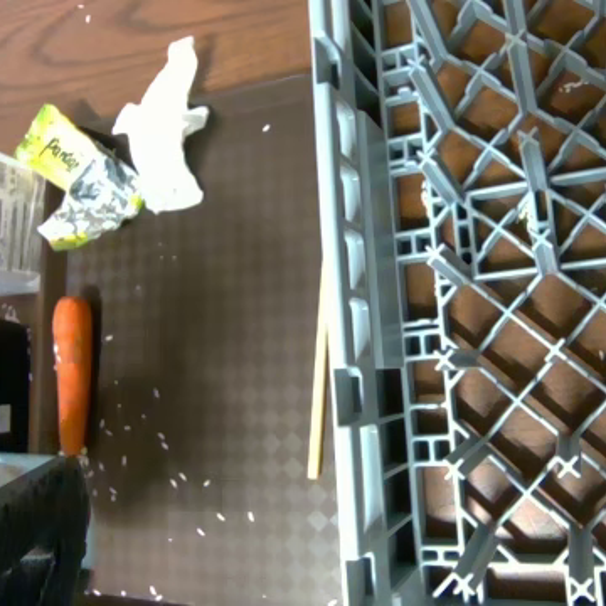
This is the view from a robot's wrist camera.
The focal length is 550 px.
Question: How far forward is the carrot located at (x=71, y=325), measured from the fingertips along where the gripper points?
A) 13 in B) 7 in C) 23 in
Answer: A)

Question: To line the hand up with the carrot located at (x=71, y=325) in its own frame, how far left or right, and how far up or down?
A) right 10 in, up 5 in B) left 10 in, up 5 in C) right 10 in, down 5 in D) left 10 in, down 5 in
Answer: D)

